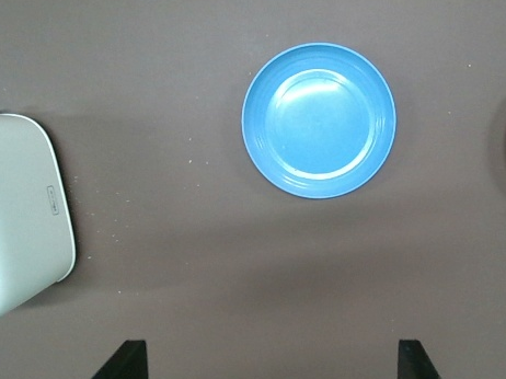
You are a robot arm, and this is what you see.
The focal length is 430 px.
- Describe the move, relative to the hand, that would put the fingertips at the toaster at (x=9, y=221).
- left 304 millimetres, up 0 millimetres, forward 288 millimetres
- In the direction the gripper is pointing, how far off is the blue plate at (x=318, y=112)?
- 410 millimetres
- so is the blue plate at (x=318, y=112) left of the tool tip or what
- no
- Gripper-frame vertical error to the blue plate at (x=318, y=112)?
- up 126 millimetres
